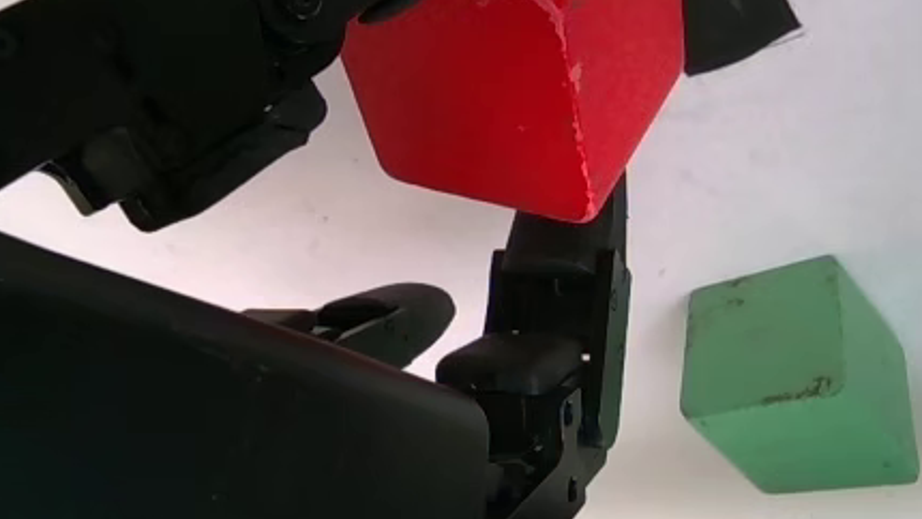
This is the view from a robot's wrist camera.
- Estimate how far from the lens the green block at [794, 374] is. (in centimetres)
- roughly 23.7 cm
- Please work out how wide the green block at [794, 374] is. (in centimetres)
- roughly 7.1 cm
